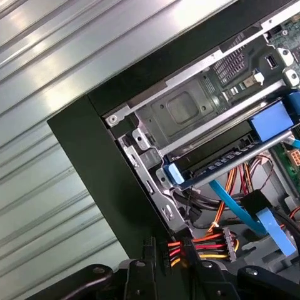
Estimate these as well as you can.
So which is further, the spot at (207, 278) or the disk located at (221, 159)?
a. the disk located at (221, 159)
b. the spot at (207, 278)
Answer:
a. the disk located at (221, 159)
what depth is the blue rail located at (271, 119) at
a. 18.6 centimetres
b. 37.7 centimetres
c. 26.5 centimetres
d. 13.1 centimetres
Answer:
a. 18.6 centimetres
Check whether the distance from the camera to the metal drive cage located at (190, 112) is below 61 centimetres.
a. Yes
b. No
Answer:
a. Yes
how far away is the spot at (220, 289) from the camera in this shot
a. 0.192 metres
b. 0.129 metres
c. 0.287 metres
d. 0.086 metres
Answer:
d. 0.086 metres
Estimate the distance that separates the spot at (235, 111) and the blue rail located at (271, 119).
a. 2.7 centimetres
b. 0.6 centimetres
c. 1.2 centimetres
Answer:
a. 2.7 centimetres
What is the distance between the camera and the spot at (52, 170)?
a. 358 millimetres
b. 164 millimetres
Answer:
a. 358 millimetres
